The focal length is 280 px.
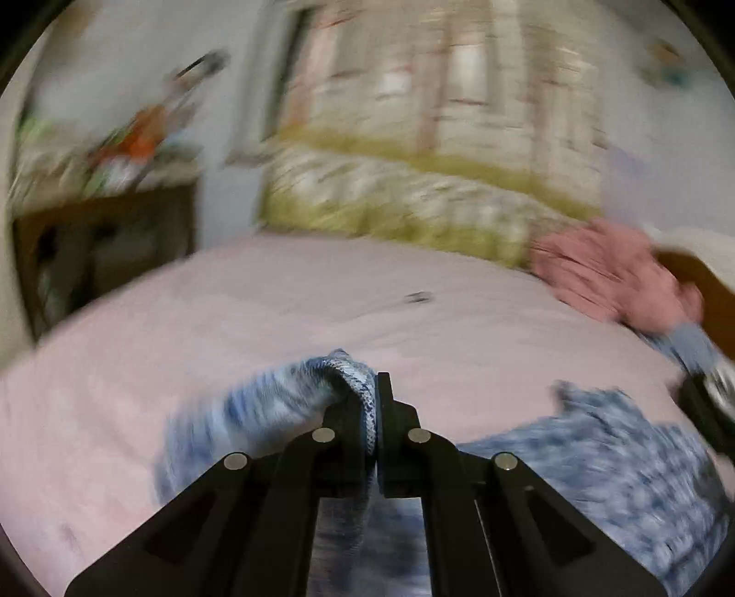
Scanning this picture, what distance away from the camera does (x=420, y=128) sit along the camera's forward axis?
95.9 cm

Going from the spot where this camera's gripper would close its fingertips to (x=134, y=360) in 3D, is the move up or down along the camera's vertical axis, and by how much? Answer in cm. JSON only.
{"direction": "down", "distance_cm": 3.6}

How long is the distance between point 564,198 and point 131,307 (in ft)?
5.01

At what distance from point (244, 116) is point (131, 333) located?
1218 mm

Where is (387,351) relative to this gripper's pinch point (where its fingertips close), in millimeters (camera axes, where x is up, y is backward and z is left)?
(-32, -280, -31)

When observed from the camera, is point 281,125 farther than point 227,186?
No

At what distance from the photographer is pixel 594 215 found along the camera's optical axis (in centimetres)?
98.3

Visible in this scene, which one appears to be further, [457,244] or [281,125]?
[457,244]

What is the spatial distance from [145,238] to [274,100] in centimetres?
92.6

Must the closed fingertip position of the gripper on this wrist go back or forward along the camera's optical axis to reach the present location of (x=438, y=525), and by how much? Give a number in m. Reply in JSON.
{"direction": "back", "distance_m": 0.090}

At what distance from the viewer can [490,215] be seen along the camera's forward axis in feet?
3.37

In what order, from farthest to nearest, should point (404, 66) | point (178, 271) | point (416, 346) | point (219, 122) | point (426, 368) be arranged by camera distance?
point (219, 122)
point (404, 66)
point (178, 271)
point (416, 346)
point (426, 368)

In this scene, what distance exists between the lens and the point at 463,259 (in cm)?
104.0

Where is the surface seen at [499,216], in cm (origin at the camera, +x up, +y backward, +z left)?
(36.4, -101.1, -53.8)

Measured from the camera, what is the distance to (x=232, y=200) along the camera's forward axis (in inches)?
45.29

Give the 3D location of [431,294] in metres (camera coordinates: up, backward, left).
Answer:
(0.027, -0.655, -0.153)

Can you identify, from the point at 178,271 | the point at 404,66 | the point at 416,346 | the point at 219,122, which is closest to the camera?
the point at 416,346

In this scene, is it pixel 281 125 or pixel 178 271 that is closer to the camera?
pixel 178 271

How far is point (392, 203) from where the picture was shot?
106.6 cm

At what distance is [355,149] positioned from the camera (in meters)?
0.95

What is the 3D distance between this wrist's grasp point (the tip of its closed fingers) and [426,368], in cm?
27.4

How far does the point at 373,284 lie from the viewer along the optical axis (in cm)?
65.6

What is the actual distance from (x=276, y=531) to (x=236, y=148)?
142.4 cm

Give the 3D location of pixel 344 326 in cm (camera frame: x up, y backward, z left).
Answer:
(-3.3, -45.8, 3.5)

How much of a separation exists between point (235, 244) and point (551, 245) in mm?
1166

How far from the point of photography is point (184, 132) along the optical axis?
0.99 m

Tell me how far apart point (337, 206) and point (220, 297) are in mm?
687
